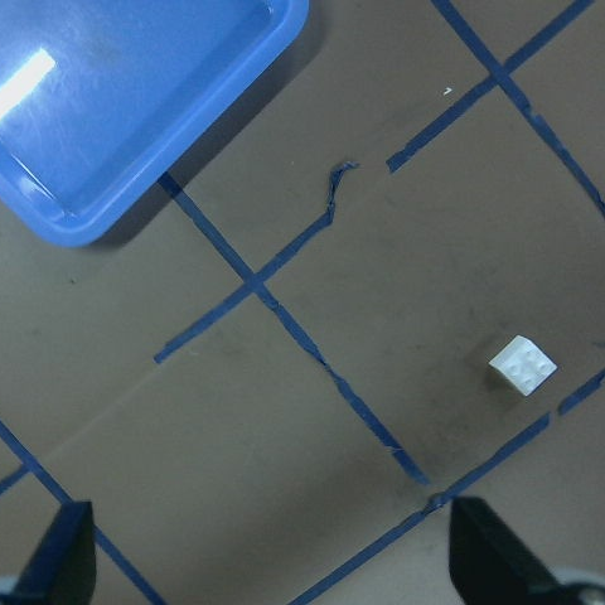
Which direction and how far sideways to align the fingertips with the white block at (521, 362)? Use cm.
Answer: right: 21.0
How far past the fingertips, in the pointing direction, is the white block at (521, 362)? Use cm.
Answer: 28.0
